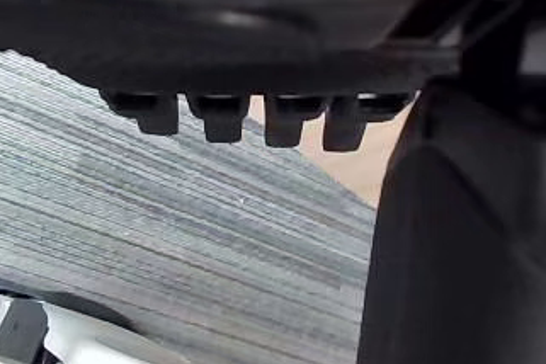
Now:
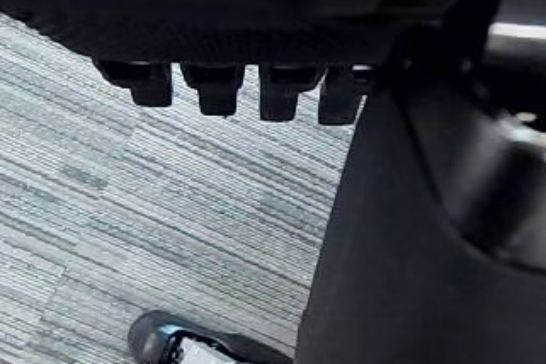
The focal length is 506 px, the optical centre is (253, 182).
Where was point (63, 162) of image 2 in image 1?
out of view
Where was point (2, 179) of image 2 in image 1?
out of view
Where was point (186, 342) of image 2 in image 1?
[0, 299]
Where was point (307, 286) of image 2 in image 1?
[128, 241]
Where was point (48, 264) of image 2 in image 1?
out of view
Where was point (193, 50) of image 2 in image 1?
on the gripper
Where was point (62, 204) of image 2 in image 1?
out of view
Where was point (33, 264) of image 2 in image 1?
out of view
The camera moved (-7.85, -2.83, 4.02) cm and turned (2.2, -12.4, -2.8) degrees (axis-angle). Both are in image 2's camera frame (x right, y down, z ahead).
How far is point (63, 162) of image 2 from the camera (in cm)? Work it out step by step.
Same point in image 1: out of view, so can't triangulate
Depth ≈ 54.7 cm
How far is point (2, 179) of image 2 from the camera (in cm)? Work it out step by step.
Same point in image 1: out of view, so can't triangulate
Depth ≈ 53.6 cm
